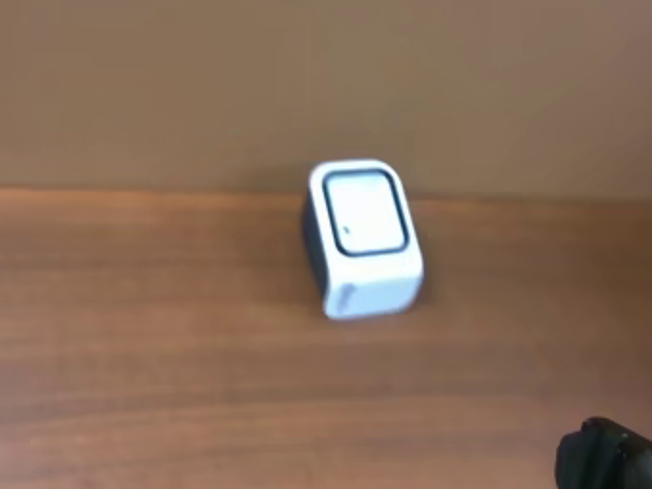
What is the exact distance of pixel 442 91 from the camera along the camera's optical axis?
0.584 m

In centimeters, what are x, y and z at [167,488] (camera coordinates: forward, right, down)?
(44.6, -11.5, 17.7)

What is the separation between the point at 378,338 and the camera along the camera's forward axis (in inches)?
22.38

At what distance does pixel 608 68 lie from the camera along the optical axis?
59.5 centimetres

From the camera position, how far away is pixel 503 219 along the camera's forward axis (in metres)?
0.702

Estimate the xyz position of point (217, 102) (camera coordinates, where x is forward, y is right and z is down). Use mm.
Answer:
(549, -98, -127)

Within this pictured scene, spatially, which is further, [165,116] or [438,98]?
[438,98]

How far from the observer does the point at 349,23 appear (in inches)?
20.05

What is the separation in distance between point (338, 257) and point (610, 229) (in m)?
0.370

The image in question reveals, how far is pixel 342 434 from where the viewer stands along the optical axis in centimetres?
50.2

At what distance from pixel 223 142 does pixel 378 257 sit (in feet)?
0.610

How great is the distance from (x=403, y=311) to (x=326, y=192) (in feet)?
0.448

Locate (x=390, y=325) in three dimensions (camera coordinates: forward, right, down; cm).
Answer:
(58.0, 5.7, 7.4)

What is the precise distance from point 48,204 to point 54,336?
0.148 metres

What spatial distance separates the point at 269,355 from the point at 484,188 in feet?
1.068

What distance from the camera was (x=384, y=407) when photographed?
525 millimetres

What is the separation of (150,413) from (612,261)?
50.9 centimetres

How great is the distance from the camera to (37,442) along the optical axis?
0.444 meters

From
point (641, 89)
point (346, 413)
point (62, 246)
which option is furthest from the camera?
point (641, 89)

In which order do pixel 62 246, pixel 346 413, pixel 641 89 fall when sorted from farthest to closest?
1. pixel 641 89
2. pixel 62 246
3. pixel 346 413

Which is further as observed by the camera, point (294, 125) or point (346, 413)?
point (294, 125)

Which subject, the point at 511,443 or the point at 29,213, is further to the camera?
the point at 29,213

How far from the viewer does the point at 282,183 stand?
0.648 meters
